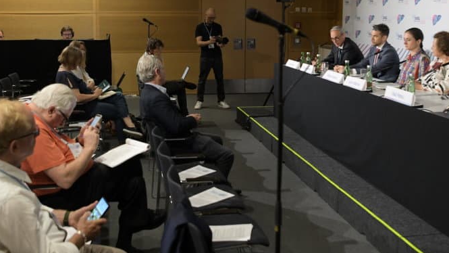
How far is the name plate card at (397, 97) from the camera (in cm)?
388.9
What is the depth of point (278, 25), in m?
2.20
